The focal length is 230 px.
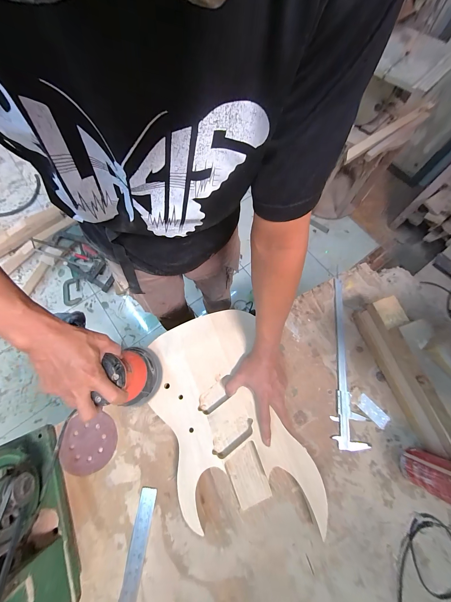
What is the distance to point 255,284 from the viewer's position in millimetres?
373

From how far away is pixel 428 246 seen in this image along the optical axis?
1348mm

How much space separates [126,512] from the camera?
17.67 inches

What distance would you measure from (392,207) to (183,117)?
1736 millimetres

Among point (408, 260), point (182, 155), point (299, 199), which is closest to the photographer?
point (182, 155)

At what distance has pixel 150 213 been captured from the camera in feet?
0.95

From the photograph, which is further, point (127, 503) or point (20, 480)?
point (127, 503)

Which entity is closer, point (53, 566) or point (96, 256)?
point (53, 566)

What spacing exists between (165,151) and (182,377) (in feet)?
1.33

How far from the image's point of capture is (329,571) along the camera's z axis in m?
0.42

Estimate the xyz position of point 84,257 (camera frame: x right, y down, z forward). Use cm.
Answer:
(-85.9, -26.3, 139.8)

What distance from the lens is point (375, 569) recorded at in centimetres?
42.2

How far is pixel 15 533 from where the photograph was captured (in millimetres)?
336

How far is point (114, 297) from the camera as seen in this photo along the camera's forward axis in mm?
1357

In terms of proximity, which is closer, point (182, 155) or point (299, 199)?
point (182, 155)

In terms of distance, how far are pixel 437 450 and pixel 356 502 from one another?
190 millimetres

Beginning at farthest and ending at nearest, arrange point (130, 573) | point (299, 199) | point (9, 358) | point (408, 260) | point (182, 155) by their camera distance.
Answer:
point (408, 260) → point (9, 358) → point (130, 573) → point (299, 199) → point (182, 155)

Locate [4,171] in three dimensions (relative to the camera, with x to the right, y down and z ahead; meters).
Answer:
(-1.636, -0.955, 1.701)

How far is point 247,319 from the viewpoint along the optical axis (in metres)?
0.53

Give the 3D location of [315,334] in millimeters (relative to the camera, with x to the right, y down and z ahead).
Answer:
(221, 81, 566)

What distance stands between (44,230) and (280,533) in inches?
70.58

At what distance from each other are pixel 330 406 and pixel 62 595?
576 millimetres

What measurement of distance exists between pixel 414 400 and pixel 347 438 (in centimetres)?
15.7
